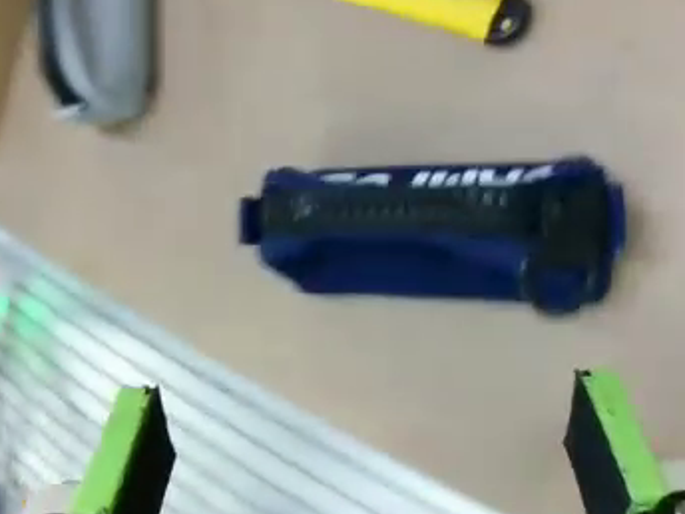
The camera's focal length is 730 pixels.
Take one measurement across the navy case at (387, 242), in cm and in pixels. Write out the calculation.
True size ≈ 20.5 cm
Endpoints: (256, 248), (626, 233)
Size in pixels = √((626 - 256)² + (248 - 233)²) = 370 px
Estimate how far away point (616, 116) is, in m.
0.395
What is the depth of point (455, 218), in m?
0.351
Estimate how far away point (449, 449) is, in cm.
42.6
